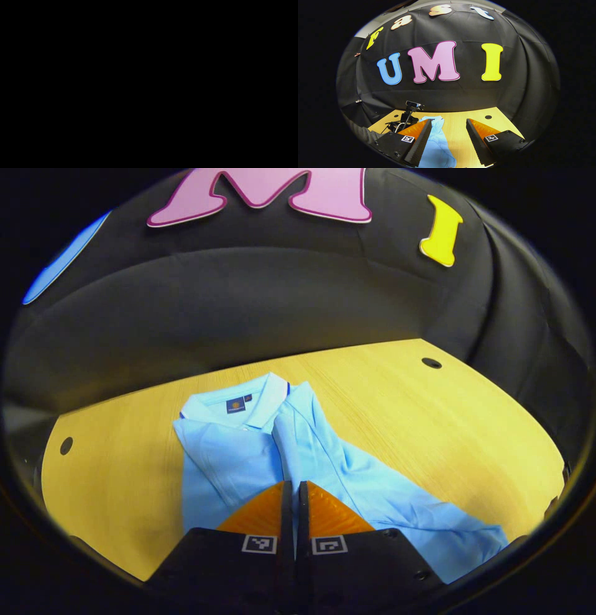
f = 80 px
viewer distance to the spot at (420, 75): 509 mm.
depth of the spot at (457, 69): 483 mm.
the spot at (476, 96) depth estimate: 551 mm.
